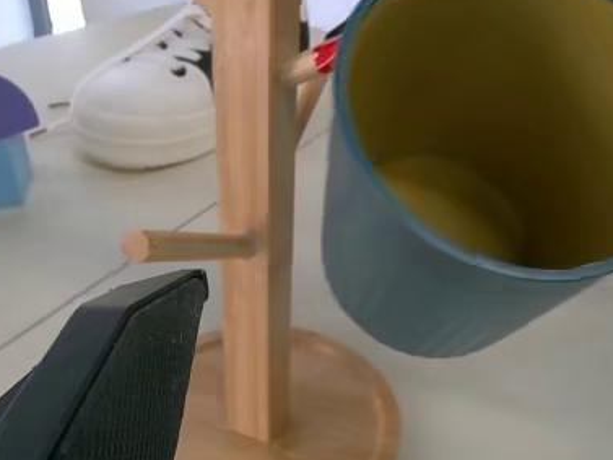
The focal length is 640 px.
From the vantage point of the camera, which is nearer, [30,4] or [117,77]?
[117,77]

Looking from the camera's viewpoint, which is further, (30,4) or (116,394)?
(30,4)

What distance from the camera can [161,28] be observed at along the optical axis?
0.545m

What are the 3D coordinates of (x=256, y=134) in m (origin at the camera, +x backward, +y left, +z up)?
(-0.211, 0.016, 0.031)

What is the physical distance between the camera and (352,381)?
12.11 inches

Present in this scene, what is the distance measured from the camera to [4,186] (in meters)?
0.456

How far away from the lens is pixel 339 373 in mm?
313

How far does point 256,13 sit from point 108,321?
0.445ft

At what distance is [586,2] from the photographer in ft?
0.473

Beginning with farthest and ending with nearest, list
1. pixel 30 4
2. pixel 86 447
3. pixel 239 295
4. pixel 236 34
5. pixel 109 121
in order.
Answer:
pixel 30 4 → pixel 109 121 → pixel 239 295 → pixel 236 34 → pixel 86 447

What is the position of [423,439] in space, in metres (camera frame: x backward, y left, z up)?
(-0.292, -0.054, -0.097)

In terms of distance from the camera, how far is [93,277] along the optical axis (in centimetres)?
39.6

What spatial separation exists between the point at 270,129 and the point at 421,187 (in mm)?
54

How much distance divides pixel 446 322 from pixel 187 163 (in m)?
0.392

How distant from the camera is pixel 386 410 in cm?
29.1

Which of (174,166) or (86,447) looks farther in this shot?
(174,166)

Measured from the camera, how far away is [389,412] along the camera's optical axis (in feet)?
0.952

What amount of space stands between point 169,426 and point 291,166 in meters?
0.147

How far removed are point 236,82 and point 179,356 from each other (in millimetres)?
127

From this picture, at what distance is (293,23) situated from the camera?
0.654 ft

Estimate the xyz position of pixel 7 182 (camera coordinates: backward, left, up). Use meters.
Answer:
(-0.457, 0.202, 0.032)

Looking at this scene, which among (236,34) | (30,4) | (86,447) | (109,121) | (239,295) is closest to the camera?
(86,447)

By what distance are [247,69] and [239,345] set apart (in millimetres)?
110
